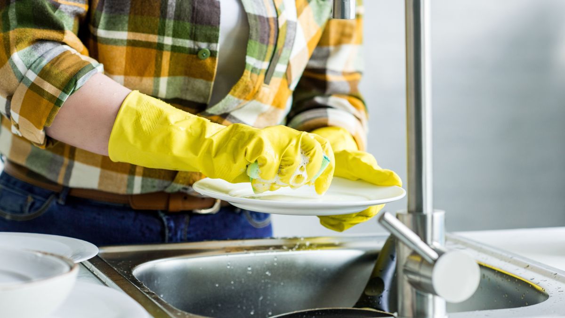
Can you tell whether the green sponge is broader than 10 centimeters?
(A) Yes
(B) No
Answer: B
In three-dimensional space, how far apart are the shirt cuff @ (47, 90) and the plate rim @ (300, 203)?
(A) 36 centimeters
(B) 19 centimeters
(C) 10 centimeters
(D) 68 centimeters
Answer: A
i need the depth for the plate rim @ (300, 203)
(A) 108 centimeters
(B) 178 centimeters
Answer: A
Guess the length of the white ceramic plate @ (302, 196).
(A) 49 centimeters
(B) 25 centimeters
(C) 186 centimeters
(D) 95 centimeters
Answer: B
Give the true size of the shirt cuff @ (47, 90) along its longest axis.
(A) 29 centimeters
(B) 19 centimeters
(C) 13 centimeters
Answer: C
